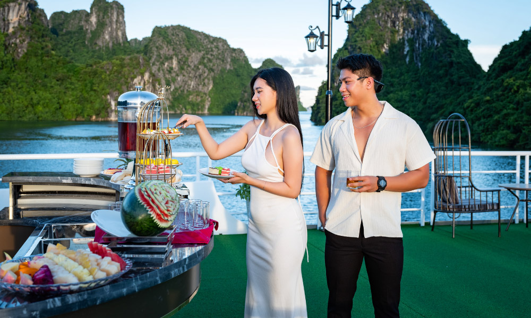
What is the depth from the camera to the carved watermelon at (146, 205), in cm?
168.4
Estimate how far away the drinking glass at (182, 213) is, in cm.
199.4
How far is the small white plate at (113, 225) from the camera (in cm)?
183.9
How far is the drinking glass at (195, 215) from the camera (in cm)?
200.4
